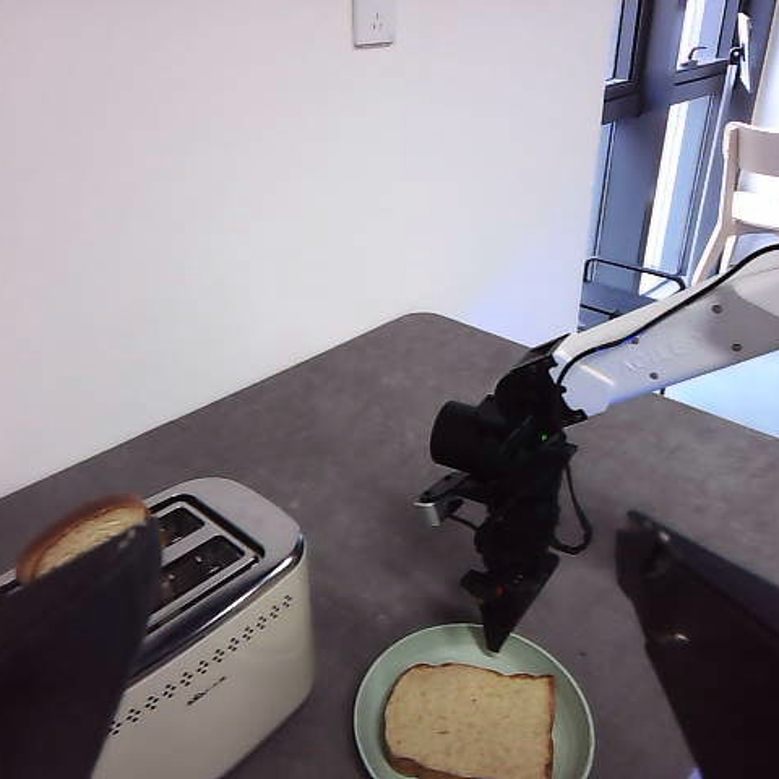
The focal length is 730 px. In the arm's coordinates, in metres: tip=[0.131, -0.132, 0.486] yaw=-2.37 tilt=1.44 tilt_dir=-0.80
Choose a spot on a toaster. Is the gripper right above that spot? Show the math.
Toaster: pixel (203, 649)
Spot straight below the gripper: below the picture
Gap right in the picture ~ -0.023 m
Gap up in the picture ~ -0.038 m (measured in the arm's xy plane; from this camera angle, the point appears above the landing spot)
Picture right, in the arm's axes = (cos(yaw), sin(yaw)) = (cos(-2.37), sin(-2.37)) = (-0.717, -0.697)
Picture up, in the arm's axes = (-sin(yaw), cos(yaw)) = (0.697, -0.717)
Move = gap right * picture right + gap up * picture up = -0.023 * (-0.717, -0.697) + (-0.038) * (0.697, -0.717) = (-0.010, 0.043) m
Target = tip + move = (0.131, -0.132) + (-0.010, 0.043) = (0.121, -0.089) m
Distance to move = sqrt((-0.010)**2 + 0.043**2) = 0.044 m
Lined up (within 0.02 m)? 0.044 >= 0.02, so no
